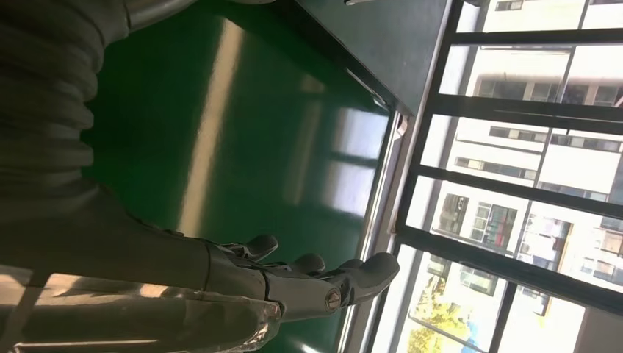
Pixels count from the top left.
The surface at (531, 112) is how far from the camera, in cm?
204.3 cm or so.
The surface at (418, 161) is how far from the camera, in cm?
241.2 cm or so.
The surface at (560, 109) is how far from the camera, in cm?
196.3 cm or so.
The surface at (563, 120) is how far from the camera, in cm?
195.9 cm or so.
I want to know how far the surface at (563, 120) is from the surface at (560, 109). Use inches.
Estimated: 3.0 in.
